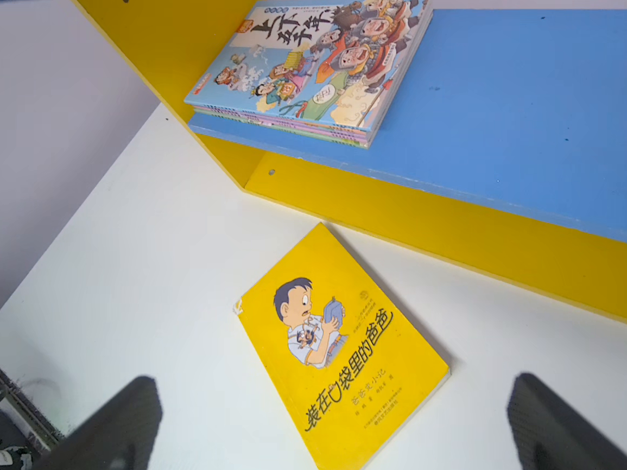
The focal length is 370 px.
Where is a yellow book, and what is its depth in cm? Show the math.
Pixel: (352, 367)
Opposite edges: (259, 281), (394, 433)
Size in the image = sqrt((394 - 259)**2 + (433 - 281)**2) = 203 px
True size ~ 20.8 cm
Depth = focal length * true size / size in the image = 370 * 20.8 / 203 = 37.9 cm
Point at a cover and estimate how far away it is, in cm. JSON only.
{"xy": [312, 62], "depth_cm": 37.6}
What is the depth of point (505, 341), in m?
0.34
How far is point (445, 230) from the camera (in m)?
0.41
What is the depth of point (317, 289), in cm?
41.8
